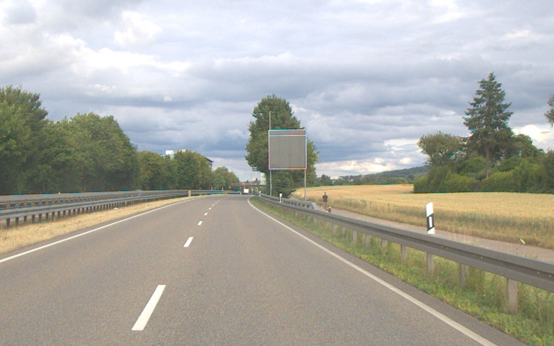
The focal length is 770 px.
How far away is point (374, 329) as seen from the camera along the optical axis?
8376mm

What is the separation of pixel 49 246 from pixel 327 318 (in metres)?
11.5

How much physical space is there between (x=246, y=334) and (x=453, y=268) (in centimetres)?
687

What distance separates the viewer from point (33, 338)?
750 cm

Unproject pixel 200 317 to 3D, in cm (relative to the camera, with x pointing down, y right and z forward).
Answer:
(161, -90, 899)

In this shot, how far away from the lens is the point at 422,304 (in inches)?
400

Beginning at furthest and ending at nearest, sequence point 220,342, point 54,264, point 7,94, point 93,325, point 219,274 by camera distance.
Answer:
point 7,94 → point 54,264 → point 219,274 → point 93,325 → point 220,342

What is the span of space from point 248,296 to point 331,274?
3.26m

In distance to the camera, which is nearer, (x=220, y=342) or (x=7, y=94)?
(x=220, y=342)

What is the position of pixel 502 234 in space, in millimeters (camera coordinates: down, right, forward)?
(2583, 9852, 34306)

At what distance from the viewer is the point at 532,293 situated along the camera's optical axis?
10.3 meters

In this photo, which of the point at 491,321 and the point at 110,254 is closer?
the point at 491,321

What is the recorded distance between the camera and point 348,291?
11.3m

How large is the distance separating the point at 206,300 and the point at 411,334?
3.14m

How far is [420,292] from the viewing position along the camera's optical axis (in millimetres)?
11336

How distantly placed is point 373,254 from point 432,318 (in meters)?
8.24

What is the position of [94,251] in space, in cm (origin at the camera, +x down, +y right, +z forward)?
(173, -421, 1759)

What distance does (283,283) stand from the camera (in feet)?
40.4

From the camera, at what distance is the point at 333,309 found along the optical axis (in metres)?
9.71

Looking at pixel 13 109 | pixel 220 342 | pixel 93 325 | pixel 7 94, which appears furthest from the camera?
pixel 7 94

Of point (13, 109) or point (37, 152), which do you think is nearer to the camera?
point (13, 109)

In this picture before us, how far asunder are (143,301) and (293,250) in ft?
29.6

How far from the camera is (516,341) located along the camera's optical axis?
780 cm
